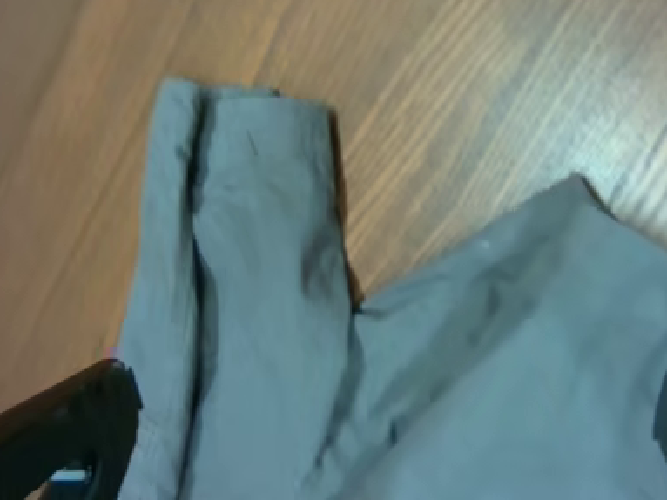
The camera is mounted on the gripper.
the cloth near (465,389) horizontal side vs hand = right
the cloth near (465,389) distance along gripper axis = 192 mm
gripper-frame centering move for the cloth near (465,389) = right 41 mm, then down 188 mm
